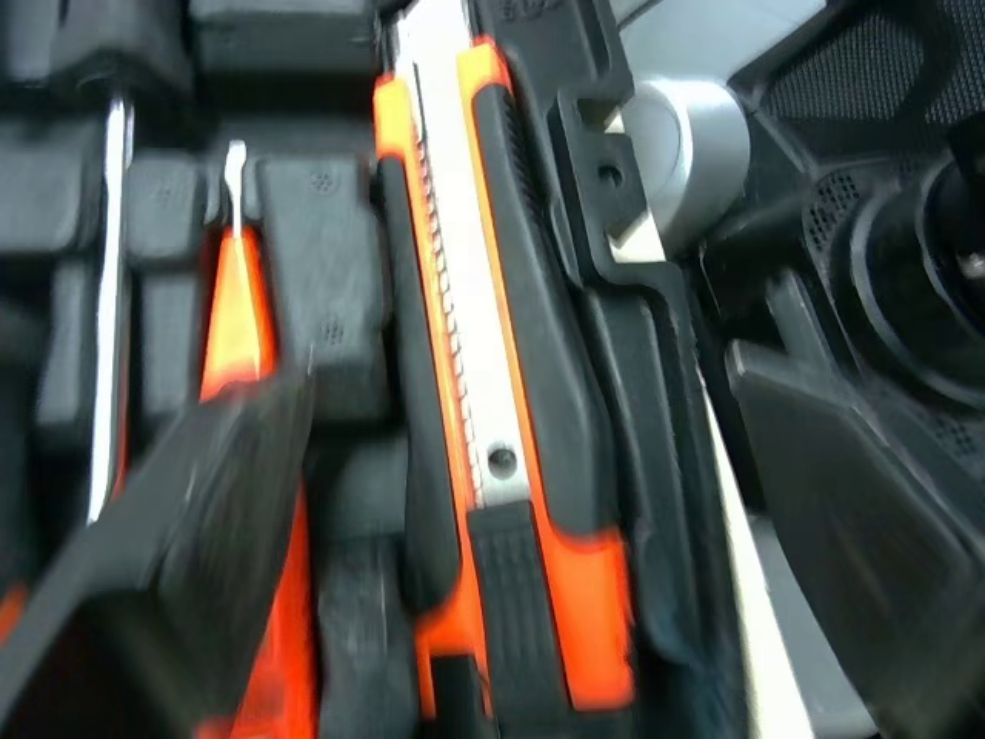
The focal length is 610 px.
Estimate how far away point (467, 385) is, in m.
0.110
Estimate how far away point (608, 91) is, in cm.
12.8
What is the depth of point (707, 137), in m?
0.261
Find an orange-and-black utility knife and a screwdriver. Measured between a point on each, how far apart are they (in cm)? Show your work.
Orange-and-black utility knife: pixel (514, 542), depth ≈ 10.0 cm
Screwdriver: pixel (279, 708), depth ≈ 9.1 cm
Difference across the image ≈ 4.3 cm
Depth difference = 10.0 - 9.1 = 0.9 cm
Straight-line distance = √(difference across the image² + depth difference²) = √(4.3² + 0.9²) = 4.4 cm
